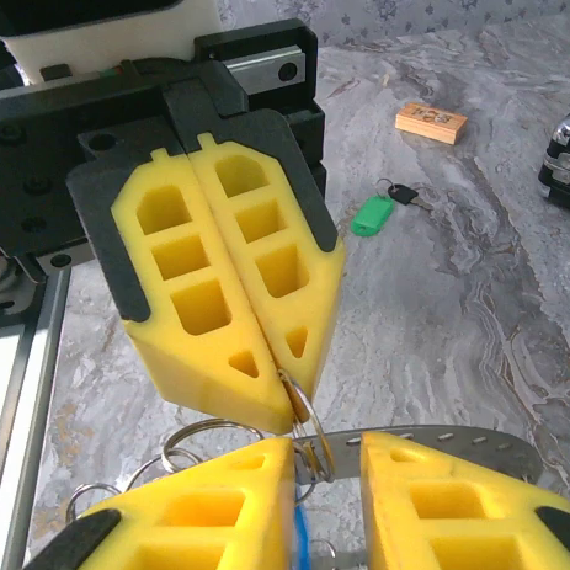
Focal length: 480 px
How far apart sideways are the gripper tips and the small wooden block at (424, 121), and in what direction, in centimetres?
Right: 9.2 cm
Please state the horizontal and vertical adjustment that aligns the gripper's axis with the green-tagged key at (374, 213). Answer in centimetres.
Right: 4.0 cm and down: 4.2 cm
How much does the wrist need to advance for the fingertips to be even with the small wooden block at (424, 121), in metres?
~0.385 m
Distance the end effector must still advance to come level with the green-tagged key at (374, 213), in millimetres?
~286 mm
